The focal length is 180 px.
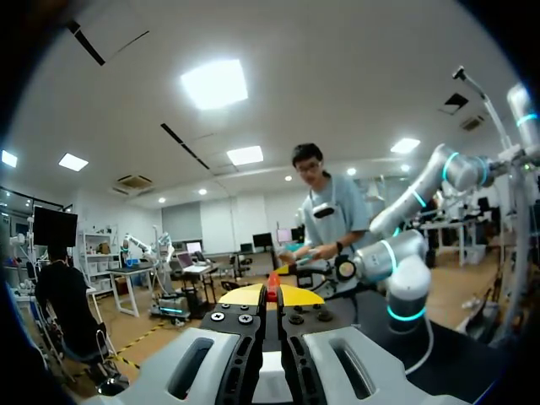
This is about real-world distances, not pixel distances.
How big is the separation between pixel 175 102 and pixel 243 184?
306.7 centimetres

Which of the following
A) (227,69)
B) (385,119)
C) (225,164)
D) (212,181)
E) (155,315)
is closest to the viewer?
(227,69)

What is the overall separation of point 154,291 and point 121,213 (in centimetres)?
236.9

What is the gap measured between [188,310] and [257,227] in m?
3.256

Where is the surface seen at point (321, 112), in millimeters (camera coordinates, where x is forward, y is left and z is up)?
(2189, -670, 1345)

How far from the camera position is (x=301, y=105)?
2019mm

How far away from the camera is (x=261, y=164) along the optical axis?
3751 mm

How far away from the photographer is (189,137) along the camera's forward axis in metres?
2.242

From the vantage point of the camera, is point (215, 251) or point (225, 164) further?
point (215, 251)

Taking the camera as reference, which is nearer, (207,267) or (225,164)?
(207,267)

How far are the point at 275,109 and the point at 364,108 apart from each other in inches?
52.06

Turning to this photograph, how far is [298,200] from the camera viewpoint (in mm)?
5239

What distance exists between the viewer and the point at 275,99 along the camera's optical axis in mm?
1858

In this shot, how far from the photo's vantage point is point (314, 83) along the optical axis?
1627 mm

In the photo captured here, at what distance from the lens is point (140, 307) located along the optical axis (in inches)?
85.96

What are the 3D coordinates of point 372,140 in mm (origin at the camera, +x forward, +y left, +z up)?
(3101, -2031, 1405)

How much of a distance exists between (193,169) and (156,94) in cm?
212.6

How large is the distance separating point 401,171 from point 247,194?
16.605 feet

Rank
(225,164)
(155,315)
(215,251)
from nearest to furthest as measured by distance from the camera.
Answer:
(155,315) < (225,164) < (215,251)

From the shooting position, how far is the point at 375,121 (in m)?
2.394

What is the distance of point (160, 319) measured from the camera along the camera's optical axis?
188.9cm

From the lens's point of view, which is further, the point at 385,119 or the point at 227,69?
the point at 385,119

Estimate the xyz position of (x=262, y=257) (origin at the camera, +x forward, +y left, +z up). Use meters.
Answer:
(4.844, 0.313, -1.372)
